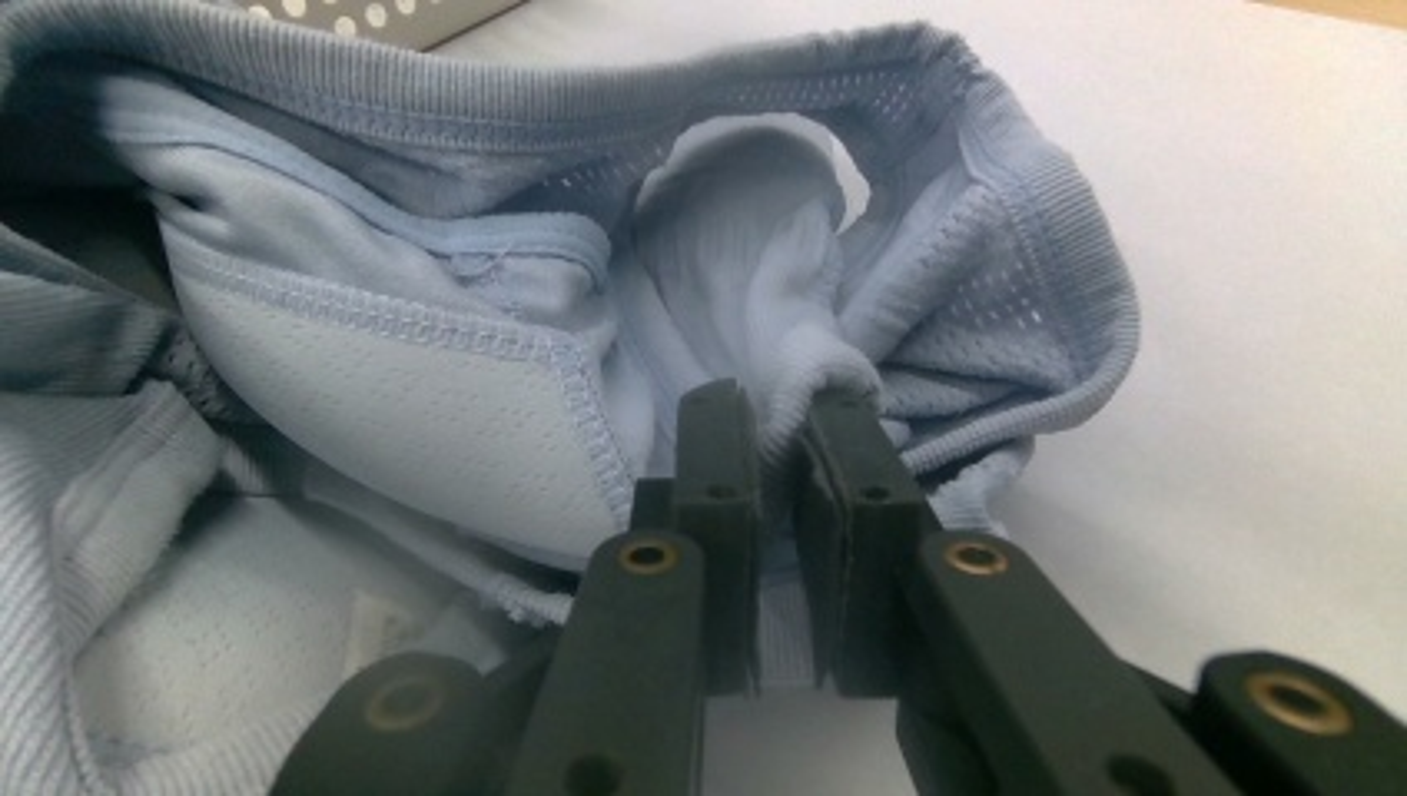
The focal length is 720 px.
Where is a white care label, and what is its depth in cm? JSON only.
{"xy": [383, 628], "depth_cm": 14.4}
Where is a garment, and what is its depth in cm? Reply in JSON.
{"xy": [383, 283], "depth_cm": 10.9}
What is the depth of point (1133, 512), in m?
0.15
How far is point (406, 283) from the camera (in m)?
0.11
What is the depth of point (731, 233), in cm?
15.2
